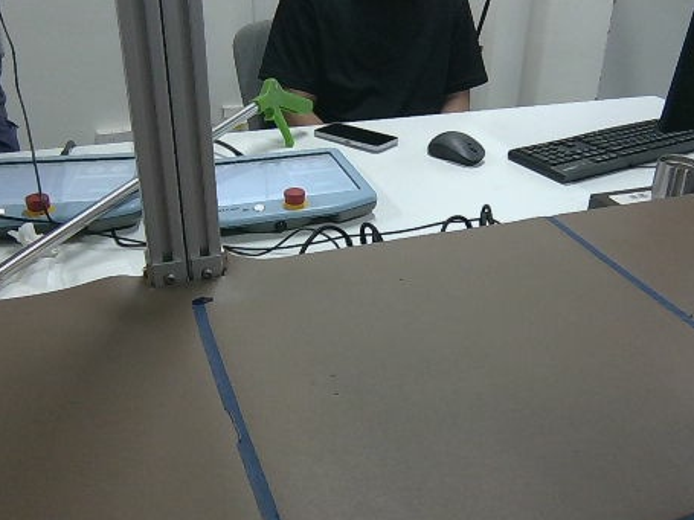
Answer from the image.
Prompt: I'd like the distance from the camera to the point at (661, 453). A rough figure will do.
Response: 46 cm

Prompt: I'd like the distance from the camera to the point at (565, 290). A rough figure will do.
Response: 65 cm

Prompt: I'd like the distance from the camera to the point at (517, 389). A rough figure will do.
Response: 52 cm

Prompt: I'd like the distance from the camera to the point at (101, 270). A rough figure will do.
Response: 88 cm

